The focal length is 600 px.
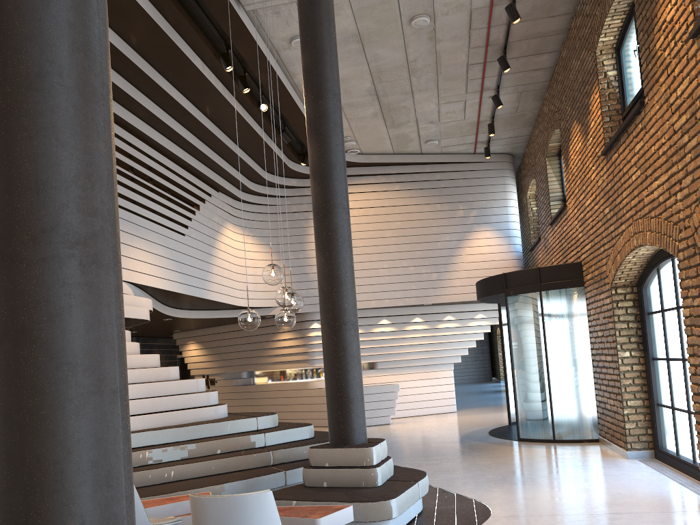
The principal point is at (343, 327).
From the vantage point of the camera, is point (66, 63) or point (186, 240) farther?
point (186, 240)

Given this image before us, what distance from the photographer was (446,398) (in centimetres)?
1560

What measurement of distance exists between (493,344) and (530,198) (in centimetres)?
1696

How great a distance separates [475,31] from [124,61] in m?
4.92

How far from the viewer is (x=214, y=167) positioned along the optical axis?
11.6 meters

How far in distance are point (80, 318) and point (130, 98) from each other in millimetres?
7948

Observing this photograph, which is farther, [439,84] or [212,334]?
[212,334]

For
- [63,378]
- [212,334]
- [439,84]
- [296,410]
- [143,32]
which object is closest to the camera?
[63,378]

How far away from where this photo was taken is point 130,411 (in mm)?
6942

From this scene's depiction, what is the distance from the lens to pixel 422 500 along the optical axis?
6367 millimetres

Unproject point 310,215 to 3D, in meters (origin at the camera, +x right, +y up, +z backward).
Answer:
(-0.75, 2.59, -13.95)

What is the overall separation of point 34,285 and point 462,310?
45.6ft

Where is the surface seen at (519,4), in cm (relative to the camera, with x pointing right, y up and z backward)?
(238, 437, -815)

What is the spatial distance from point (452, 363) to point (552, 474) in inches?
335

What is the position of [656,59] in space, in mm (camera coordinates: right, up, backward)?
(2903, 2486, -5579)

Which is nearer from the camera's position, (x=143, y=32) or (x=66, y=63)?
(x=66, y=63)

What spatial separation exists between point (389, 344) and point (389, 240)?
257cm

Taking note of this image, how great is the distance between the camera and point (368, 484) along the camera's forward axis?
5.47 metres

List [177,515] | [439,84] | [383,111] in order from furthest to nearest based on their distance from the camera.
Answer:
[383,111]
[439,84]
[177,515]

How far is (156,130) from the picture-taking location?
9603 millimetres

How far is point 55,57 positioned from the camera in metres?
1.56

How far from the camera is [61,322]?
4.96 feet

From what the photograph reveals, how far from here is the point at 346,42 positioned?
28.8 feet
